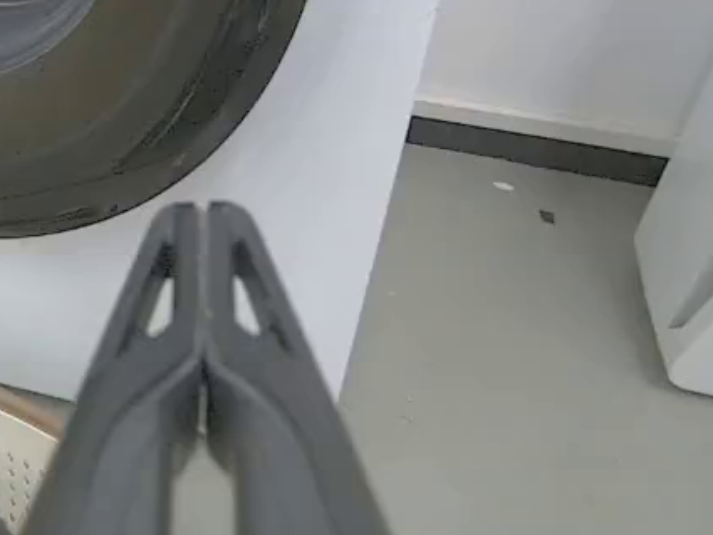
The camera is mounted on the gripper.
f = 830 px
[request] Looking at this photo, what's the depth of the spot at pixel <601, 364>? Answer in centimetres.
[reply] 85.5cm
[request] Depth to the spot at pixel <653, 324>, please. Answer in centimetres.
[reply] 90.6cm
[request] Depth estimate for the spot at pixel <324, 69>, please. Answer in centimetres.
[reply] 43.7cm
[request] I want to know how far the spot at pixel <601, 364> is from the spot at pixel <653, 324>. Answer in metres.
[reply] 0.089m
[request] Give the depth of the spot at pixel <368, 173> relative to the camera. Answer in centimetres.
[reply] 48.2cm
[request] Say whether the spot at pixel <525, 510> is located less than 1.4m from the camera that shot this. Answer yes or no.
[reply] Yes
